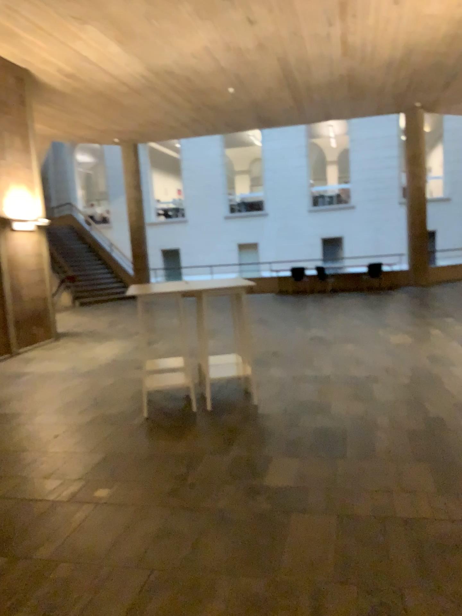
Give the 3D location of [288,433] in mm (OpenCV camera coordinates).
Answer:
(456, 1018, 4160)

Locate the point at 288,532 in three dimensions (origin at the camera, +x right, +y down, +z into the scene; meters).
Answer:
(0.30, 1.21, 2.77)

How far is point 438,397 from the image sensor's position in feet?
15.5

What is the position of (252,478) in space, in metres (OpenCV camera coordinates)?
(0.14, 1.14, 3.42)

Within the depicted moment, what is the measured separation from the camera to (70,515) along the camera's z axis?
3123 mm

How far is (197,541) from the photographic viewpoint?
2742mm

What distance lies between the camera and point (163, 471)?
3.62m

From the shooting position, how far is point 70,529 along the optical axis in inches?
117

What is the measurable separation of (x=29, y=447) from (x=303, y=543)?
8.43 ft

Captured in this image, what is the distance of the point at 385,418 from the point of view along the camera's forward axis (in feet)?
14.2

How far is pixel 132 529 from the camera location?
2914mm

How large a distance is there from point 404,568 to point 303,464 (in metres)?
1.20

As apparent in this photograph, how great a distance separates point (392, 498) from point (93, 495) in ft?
6.09

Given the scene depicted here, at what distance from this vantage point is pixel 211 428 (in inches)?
172

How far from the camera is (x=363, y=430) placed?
4.10 metres
